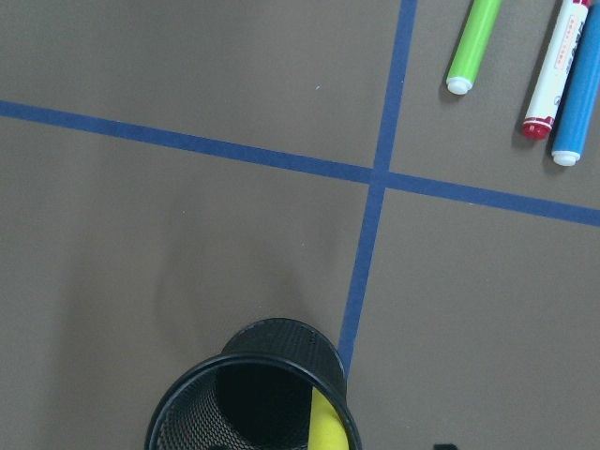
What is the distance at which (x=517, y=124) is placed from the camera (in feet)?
0.875

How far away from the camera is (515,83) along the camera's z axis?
26.8cm

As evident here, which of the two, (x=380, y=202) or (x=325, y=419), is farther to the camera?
(x=380, y=202)

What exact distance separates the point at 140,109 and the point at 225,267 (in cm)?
11.7

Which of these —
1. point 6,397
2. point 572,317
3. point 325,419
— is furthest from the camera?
point 6,397

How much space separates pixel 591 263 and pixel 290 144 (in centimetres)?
19.7

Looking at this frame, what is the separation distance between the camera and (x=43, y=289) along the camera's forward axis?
28.4 centimetres

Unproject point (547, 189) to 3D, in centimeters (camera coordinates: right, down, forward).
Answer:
(15.0, -2.2, 26.4)

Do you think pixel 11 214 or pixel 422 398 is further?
pixel 11 214

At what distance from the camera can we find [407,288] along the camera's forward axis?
268 mm

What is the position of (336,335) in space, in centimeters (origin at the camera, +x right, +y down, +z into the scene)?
(2.2, 6.7, 27.1)

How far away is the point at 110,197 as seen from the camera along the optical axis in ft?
0.925

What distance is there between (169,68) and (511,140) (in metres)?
0.220

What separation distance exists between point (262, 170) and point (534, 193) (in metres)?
0.168

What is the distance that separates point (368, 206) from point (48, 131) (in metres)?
0.215

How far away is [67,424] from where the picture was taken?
281 mm

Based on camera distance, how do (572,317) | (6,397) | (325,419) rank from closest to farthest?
(325,419)
(572,317)
(6,397)

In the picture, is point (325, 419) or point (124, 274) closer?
point (325, 419)

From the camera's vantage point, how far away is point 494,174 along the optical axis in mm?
266

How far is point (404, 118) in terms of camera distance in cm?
27.1

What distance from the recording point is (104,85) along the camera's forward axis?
28.4cm

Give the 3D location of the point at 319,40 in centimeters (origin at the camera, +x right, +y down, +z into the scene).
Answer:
(1.2, -11.8, 27.5)

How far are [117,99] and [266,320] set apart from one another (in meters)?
0.172
